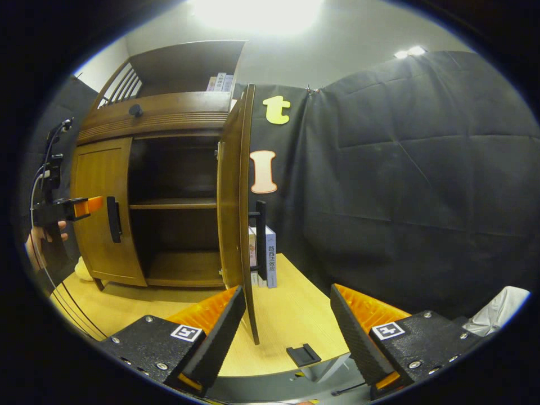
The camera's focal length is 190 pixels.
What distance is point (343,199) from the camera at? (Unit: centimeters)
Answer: Approximately 84.7 centimeters.
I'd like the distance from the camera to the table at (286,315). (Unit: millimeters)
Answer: About 472 millimeters.
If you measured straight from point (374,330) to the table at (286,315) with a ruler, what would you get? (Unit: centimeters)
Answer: roughly 53.4 centimeters
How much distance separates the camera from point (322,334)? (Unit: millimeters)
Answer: Close to 367 millimeters.
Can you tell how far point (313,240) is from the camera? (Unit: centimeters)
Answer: That's 101.2 centimeters.
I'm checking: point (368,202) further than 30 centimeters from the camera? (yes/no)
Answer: yes
